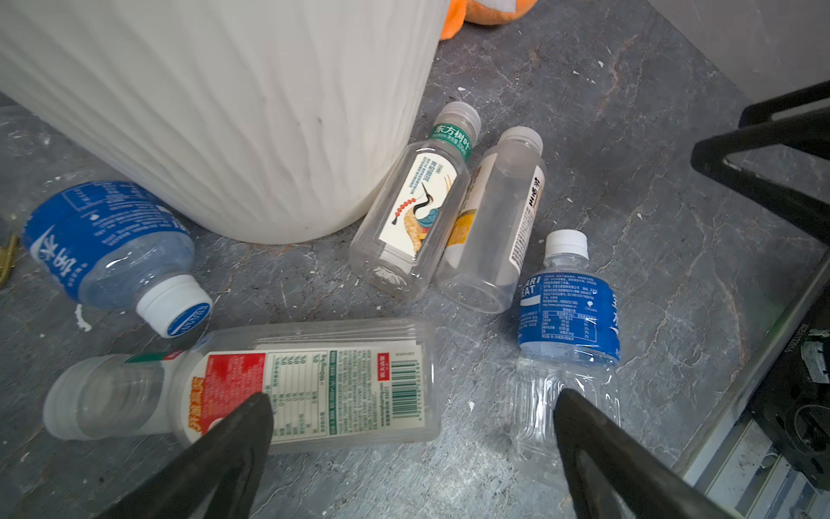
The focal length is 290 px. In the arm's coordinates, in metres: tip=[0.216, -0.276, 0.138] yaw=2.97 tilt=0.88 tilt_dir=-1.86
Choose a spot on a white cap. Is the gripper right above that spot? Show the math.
White cap: at (174, 305)
Spot straight below the gripper: (396, 402)
Offset right in the picture ≈ -0.126 m
Offset up in the picture ≈ 0.047 m
Picture right, in the arm's axes = (cos(yaw), sin(yaw)) = (cos(2.97), sin(2.97)) = (-0.985, 0.171)
Picture up, in the arm's axes = (-sin(yaw), cos(yaw)) = (-0.171, -0.985)
Move = offset right · picture right + offset up · picture up = -0.126 · (-0.985, 0.171) + 0.047 · (-0.171, -0.985) = (0.116, -0.068) m
Goal = tip + move = (0.216, -0.276) + (0.116, -0.068) = (0.332, -0.344) m
Length of the move = √(0.116² + (-0.068)²) = 0.134 m
Lined up (within 0.02 m)? 0.134 ≥ 0.02, so no
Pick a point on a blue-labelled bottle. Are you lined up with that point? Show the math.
Blue-labelled bottle: at (110, 242)
Spot straight below the gripper: (396, 402)
Offset right in the picture ≈ -0.156 m
Offset up in the picture ≈ 0.074 m
Picture right, in the arm's axes = (cos(yaw), sin(yaw)) = (cos(2.97), sin(2.97)) = (-0.985, 0.171)
Picture up, in the arm's axes = (-sin(yaw), cos(yaw)) = (-0.171, -0.985)
Move = offset right · picture right + offset up · picture up = -0.156 · (-0.985, 0.171) + 0.074 · (-0.171, -0.985) = (0.141, -0.100) m
Goal = tip + move = (0.216, -0.276) + (0.141, -0.100) = (0.357, -0.376) m
Length of the move = √(0.141² + (-0.100)²) = 0.173 m
Lined up (within 0.02 m)? 0.173 ≥ 0.02, so no
